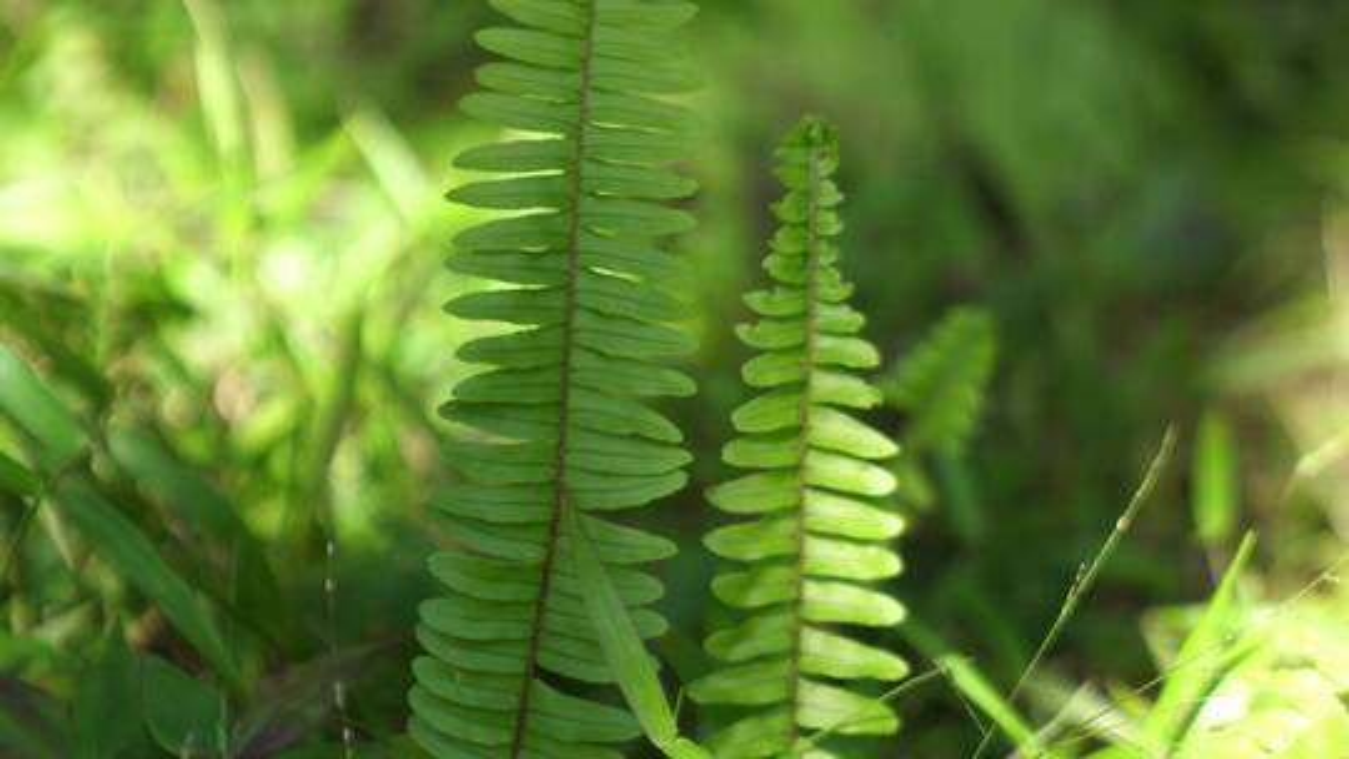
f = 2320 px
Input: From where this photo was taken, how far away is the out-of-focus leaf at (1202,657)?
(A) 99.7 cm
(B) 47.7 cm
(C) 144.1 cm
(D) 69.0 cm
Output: D
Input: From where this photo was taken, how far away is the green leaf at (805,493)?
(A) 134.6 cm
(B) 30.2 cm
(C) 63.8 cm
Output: C
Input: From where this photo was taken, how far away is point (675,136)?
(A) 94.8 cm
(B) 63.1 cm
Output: B
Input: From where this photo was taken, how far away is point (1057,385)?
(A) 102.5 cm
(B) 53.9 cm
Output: A
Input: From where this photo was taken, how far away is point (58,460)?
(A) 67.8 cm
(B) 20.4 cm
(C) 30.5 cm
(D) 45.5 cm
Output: A
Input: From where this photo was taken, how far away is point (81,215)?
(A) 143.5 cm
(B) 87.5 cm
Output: B
